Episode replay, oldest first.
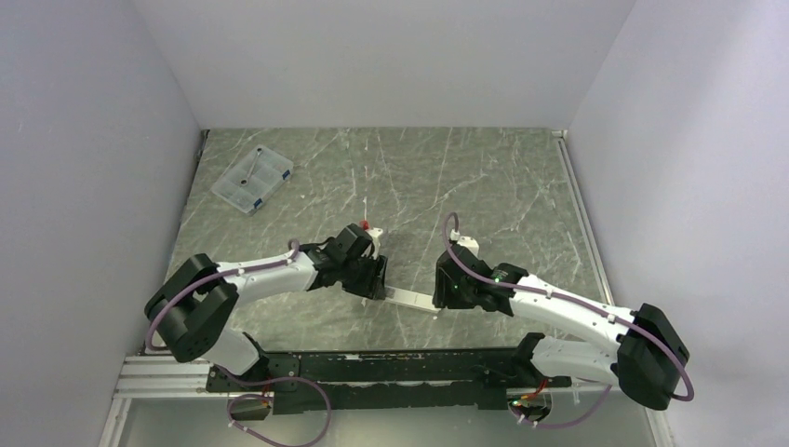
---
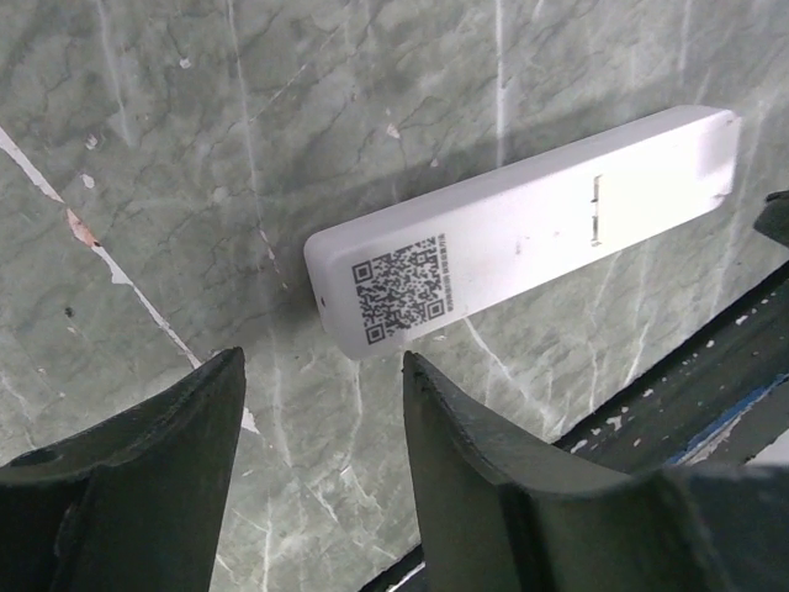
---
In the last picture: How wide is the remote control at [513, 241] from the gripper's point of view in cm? 3.8 cm
